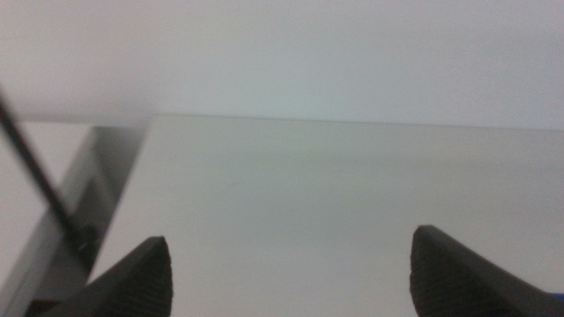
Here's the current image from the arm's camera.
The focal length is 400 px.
**What's the lateral misalignment of the thin black pole at (73, 237) relative to the jaws?**
left 252 millimetres

**What is the remaining forward travel for the fingers to reach the thin black pole at (73, 237)?**
roughly 313 millimetres

